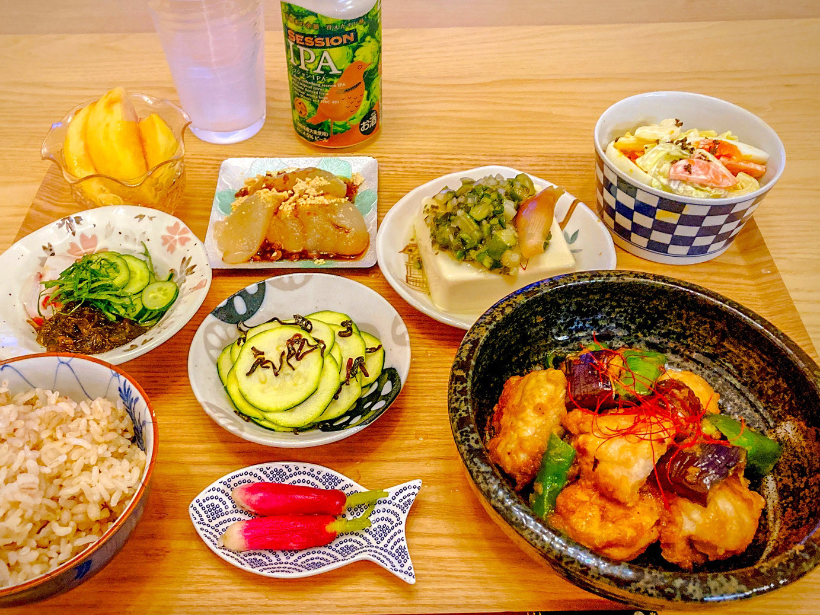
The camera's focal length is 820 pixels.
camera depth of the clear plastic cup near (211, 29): 50.4 centimeters.
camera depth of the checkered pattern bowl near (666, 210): 42.2 centimeters.
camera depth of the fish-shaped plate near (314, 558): 33.5 centimeters.
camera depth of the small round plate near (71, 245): 44.6 centimeters.
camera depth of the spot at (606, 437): 32.2 centimeters.
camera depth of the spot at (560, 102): 55.6 centimeters.
